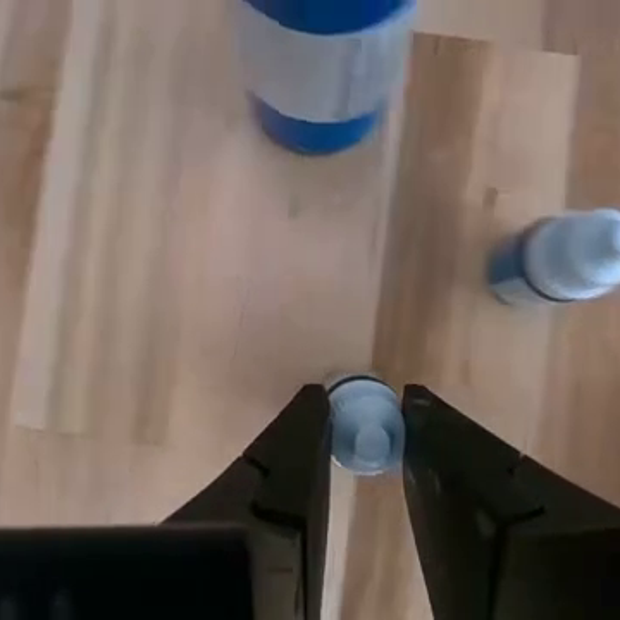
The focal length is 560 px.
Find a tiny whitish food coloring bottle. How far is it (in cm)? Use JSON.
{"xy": [576, 255], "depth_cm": 10.2}
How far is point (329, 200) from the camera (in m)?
0.141
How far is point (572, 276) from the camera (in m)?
0.104
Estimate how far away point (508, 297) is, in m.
0.136
